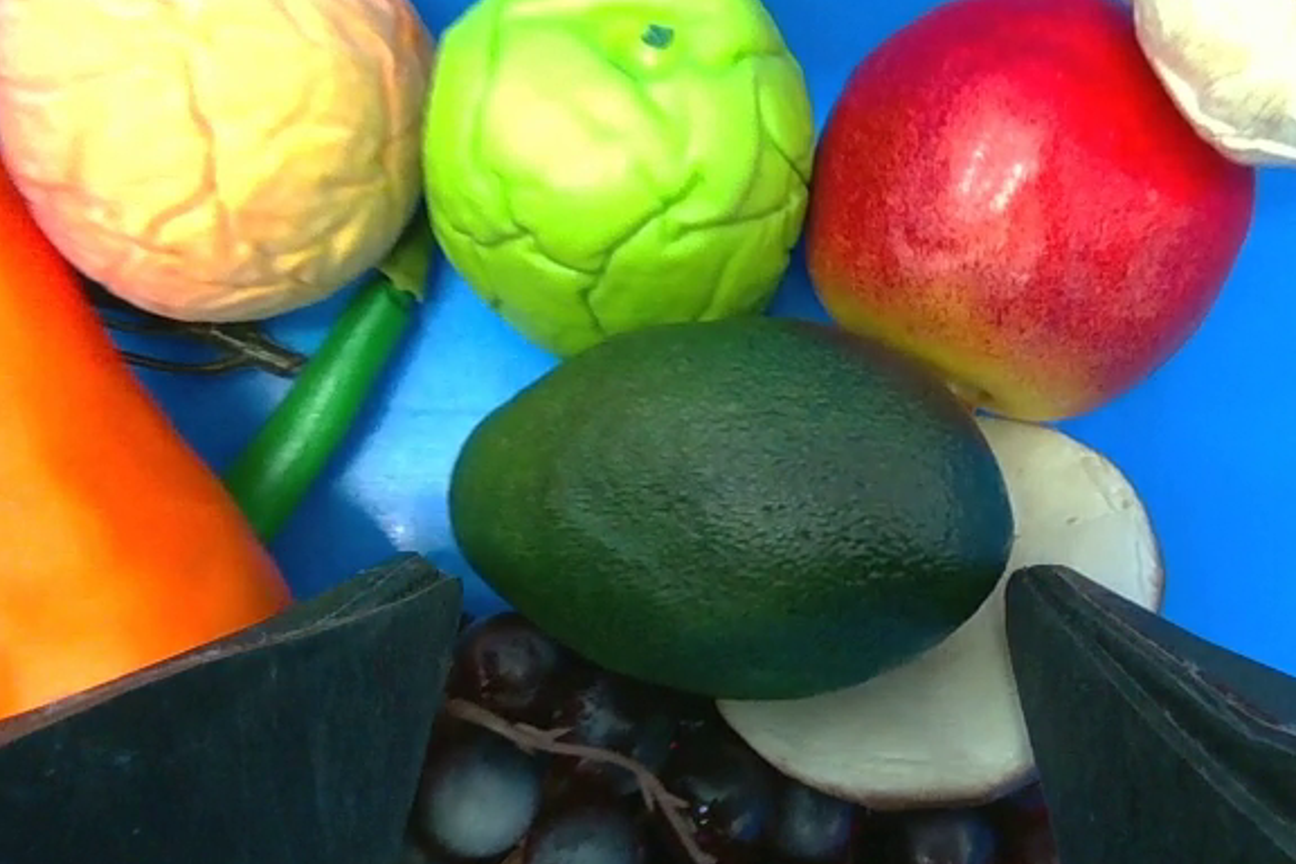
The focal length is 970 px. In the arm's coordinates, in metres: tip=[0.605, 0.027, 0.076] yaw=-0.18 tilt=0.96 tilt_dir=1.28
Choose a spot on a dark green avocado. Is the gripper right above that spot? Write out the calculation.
Dark green avocado: pixel (732, 505)
Spot straight below the gripper: (727, 576)
Offset right in the picture ≈ -0.003 m
Offset up in the picture ≈ 0.011 m
Picture right, in the arm's axes = (cos(yaw), sin(yaw)) = (cos(-0.18), sin(-0.18)) = (0.984, -0.179)
Picture up, in the arm's axes = (-sin(yaw), cos(yaw)) = (0.179, 0.984)
Move = offset right × picture right + offset up × picture up = -0.003 × (0.984, -0.179) + 0.011 × (0.179, 0.984) = (-0.001, 0.011) m
New position = tip + move = (0.605, 0.027) + (-0.001, 0.011) = (0.604, 0.038) m
Distance to move = √((-0.001)² + 0.011²) = 0.011 m
Lined up (within 0.02 m)? 0.011 < 0.02, so yes
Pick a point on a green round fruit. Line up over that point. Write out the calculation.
Green round fruit: pixel (613, 129)
Spot straight below the gripper: (727, 576)
Offset right in the picture ≈ -0.019 m
Offset up in the picture ≈ 0.063 m
Picture right, in the arm's axes = (cos(yaw), sin(yaw)) = (cos(-0.18), sin(-0.18)) = (0.984, -0.179)
Picture up, in the arm's axes = (-sin(yaw), cos(yaw)) = (0.179, 0.984)
Move = offset right × picture right + offset up × picture up = -0.019 × (0.984, -0.179) + 0.063 × (0.179, 0.984) = (-0.007, 0.065) m
New position = tip + move = (0.605, 0.027) + (-0.007, 0.065) = (0.598, 0.092) m
Distance to move = √((-0.007)² + 0.065²) = 0.065 m
Already lined up (within 0.02 m)? 0.065 ≥ 0.02, so no
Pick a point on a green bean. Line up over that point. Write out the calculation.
Green bean: pixel (320, 394)
Spot straight below the gripper: (727, 576)
Offset right in the picture ≈ -0.070 m
Offset up in the picture ≈ 0.031 m
Picture right, in the arm's axes = (cos(yaw), sin(yaw)) = (cos(-0.18), sin(-0.18)) = (0.984, -0.179)
Picture up, in the arm's axes = (-sin(yaw), cos(yaw)) = (0.179, 0.984)
Move = offset right × picture right + offset up × picture up = -0.070 × (0.984, -0.179) + 0.031 × (0.179, 0.984) = (-0.063, 0.043) m
New position = tip + move = (0.605, 0.027) + (-0.063, 0.043) = (0.542, 0.070) m
Distance to move = √((-0.063)² + 0.043²) = 0.076 m
Already lined up (within 0.02 m)? 0.076 ≥ 0.02, so no
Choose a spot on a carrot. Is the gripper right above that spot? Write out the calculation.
Carrot: pixel (23, 417)
Spot straight below the gripper: (727, 576)
Offset right in the picture ≈ -0.100 m
Offset up in the picture ≈ 0.023 m
Picture right, in the arm's axes = (cos(yaw), sin(yaw)) = (cos(-0.18), sin(-0.18)) = (0.984, -0.179)
Picture up, in the arm's axes = (-sin(yaw), cos(yaw)) = (0.179, 0.984)
Move = offset right × picture right + offset up × picture up = -0.100 × (0.984, -0.179) + 0.023 × (0.179, 0.984) = (-0.094, 0.041) m
New position = tip + move = (0.605, 0.027) + (-0.094, 0.041) = (0.511, 0.068) m
Distance to move = √((-0.094)² + 0.041²) = 0.103 m
Lined up (within 0.02 m)? 0.103 ≥ 0.02, so no
